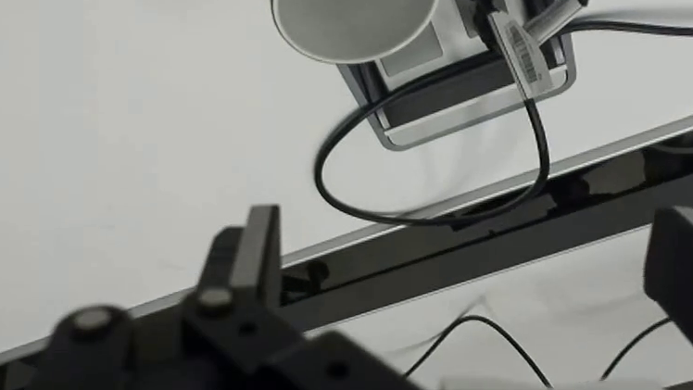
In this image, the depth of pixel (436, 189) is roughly 643 millimetres.
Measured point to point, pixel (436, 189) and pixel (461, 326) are 324 millimetres apart.
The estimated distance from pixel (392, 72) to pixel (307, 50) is 177 millimetres.
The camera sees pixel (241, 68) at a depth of 475 millimetres.
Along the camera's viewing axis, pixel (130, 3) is 414 millimetres out.
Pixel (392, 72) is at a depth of 506 millimetres.
